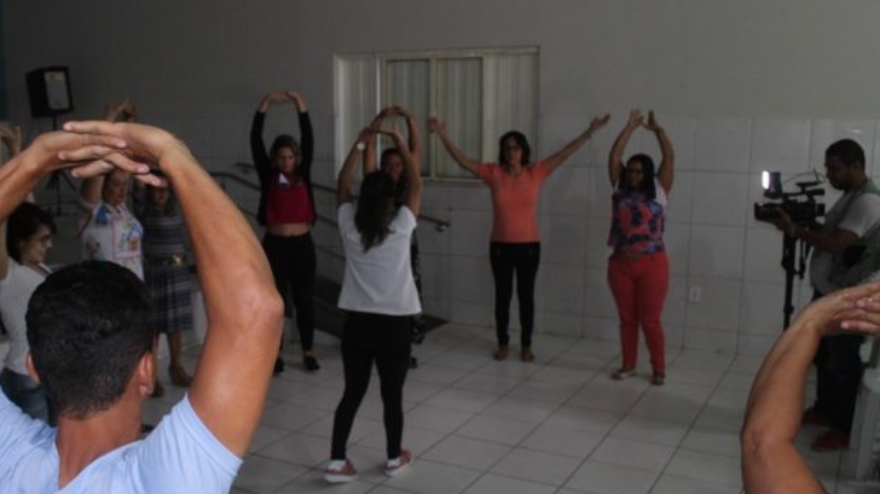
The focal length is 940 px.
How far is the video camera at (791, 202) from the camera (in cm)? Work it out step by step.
Edge pixels: (753, 206), (825, 206)
Real size ≈ 38.7 cm
Apparent size = 825 − 753 = 72 px
Depth = focal length × real size ÷ apparent size = 940 × 38.7 ÷ 72 = 505.2 cm
